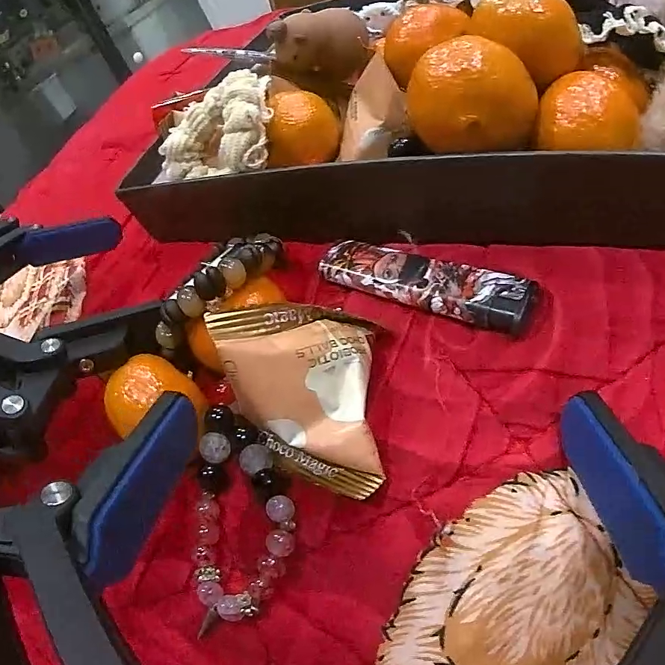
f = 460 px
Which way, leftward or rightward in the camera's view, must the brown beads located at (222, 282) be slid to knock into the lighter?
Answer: Rightward.
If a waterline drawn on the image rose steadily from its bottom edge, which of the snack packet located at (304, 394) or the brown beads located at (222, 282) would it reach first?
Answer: The snack packet.
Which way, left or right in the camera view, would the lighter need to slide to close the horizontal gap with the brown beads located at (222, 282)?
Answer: Left.
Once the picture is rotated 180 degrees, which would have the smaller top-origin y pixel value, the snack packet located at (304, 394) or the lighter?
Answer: The snack packet.
